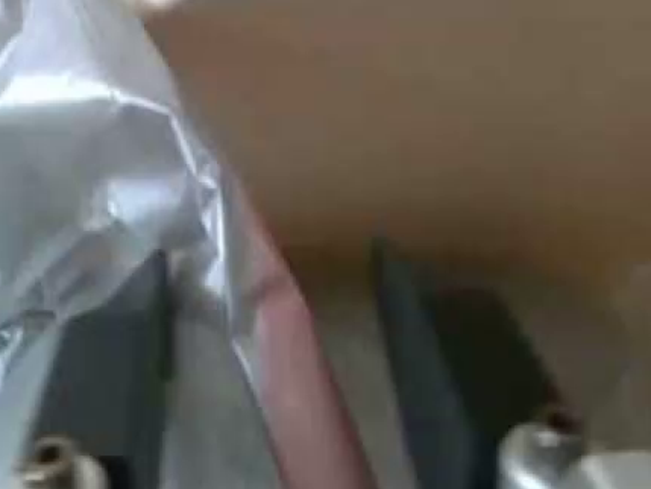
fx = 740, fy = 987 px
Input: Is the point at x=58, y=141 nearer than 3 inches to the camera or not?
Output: No.
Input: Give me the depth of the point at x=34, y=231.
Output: About 4.9 inches.
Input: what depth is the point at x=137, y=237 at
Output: About 4.9 inches.
